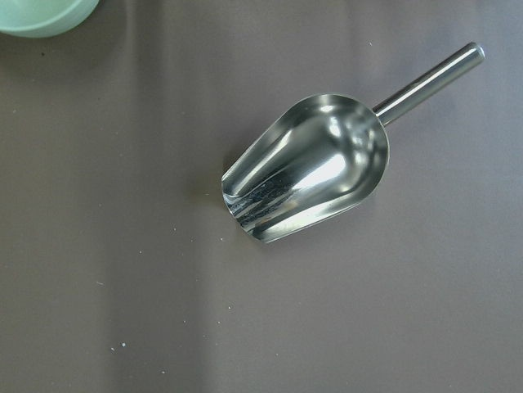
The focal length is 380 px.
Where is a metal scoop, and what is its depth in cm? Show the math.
Pixel: (319, 161)
Opposite edges: (323, 94), (386, 165)
Apparent span = √((386 - 323)² + (165 - 94)²) = 95 px
True span ≈ 7.7 cm
Distance from the camera = focal length × true span / apparent span = 380 × 7.7 / 95 = 30.8 cm
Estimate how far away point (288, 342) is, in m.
0.347
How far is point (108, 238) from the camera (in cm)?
34.6
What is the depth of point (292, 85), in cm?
34.6
